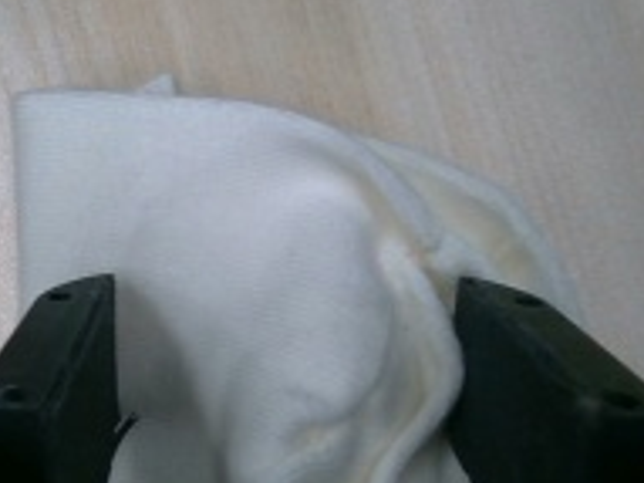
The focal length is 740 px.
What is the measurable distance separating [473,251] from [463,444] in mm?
25

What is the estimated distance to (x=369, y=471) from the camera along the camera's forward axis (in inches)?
3.55

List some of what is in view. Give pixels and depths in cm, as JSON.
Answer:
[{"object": "cloth", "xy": [274, 379], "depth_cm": 8.9}]

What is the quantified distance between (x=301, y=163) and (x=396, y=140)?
3.6 cm

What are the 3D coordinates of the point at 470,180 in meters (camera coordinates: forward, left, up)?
(0.110, -0.021, 0.009)

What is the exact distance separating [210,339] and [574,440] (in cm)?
4.4

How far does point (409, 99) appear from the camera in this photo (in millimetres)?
130

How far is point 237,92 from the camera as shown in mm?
128

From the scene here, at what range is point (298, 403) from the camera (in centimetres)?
8.7

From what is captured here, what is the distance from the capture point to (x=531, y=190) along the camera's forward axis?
129 mm

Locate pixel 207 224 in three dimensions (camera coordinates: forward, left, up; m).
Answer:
(0.096, 0.015, 0.002)

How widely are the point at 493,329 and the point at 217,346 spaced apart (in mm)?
33

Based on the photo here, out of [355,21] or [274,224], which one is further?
[355,21]

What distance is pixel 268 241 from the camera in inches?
3.70

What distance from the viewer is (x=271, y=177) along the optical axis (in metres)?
0.10

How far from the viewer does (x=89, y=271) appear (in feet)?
0.32

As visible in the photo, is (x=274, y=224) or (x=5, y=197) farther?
(x=5, y=197)

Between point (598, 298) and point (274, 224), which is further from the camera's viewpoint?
point (598, 298)
